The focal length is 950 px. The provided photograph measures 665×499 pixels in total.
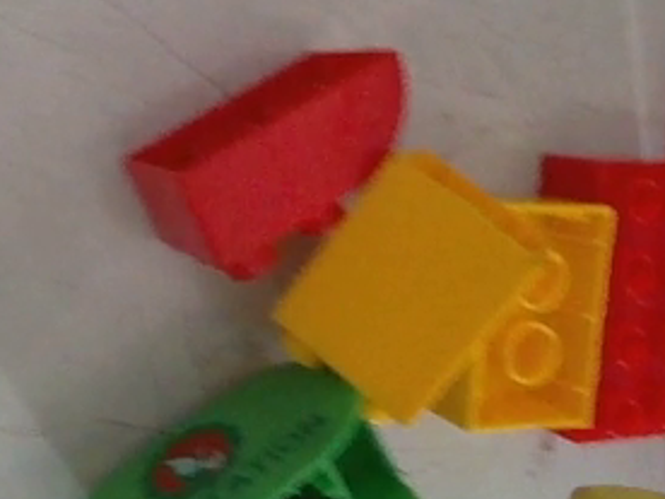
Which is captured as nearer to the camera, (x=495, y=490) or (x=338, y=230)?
(x=338, y=230)

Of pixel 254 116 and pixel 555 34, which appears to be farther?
pixel 555 34

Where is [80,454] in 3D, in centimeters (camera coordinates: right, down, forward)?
(-5.0, 4.1, 18.7)

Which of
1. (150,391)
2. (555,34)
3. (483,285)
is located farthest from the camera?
(555,34)

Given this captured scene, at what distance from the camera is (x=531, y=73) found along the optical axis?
0.226m

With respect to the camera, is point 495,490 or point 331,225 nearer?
point 331,225

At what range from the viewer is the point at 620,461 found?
10.25 inches

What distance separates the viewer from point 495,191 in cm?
22.7

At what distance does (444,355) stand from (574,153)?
0.281 feet

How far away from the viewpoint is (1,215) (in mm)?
171

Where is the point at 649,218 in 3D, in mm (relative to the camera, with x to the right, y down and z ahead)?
(67, -7, 219)

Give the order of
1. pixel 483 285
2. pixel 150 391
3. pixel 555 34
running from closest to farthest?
1. pixel 483 285
2. pixel 150 391
3. pixel 555 34

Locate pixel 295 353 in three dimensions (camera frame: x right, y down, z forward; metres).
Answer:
(-0.007, 0.019, 0.181)

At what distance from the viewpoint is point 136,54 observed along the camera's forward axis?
0.179 meters

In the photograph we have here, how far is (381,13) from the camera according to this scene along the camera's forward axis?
0.204 m

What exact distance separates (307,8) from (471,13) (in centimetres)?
4.1

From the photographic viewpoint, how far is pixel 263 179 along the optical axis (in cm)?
16.2

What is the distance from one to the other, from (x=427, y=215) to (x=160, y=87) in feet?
0.188

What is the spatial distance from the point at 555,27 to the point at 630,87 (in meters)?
0.027

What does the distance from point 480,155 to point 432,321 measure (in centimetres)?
6.5

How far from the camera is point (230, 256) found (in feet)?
0.531

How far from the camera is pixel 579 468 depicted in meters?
0.254

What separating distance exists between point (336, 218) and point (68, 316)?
55mm
